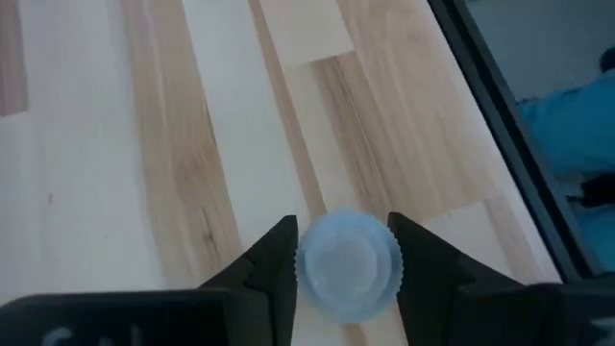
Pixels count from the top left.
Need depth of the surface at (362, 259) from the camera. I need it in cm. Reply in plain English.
From the viewpoint of this photo, the surface at (362, 259) is 8.6 centimetres away.

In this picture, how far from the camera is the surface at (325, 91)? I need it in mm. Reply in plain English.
From the lens, the surface at (325, 91) is about 169 millimetres away.

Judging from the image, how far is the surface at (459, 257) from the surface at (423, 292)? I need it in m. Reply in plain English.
Straight-line distance, the surface at (459, 257) to the surface at (423, 292): 0.012 metres.

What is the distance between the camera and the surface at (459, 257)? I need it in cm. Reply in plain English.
The z-distance from the camera to the surface at (459, 257) is 7.2 centimetres.

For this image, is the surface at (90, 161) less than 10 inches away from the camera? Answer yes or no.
Yes

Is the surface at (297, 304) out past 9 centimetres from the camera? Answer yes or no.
Yes

